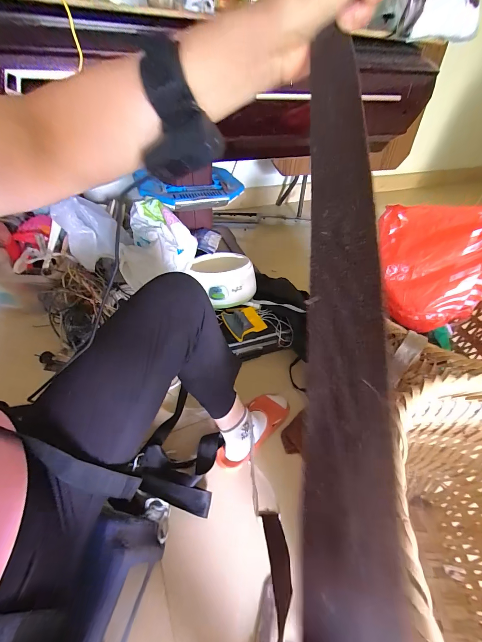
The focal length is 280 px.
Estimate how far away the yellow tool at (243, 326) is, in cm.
85.3
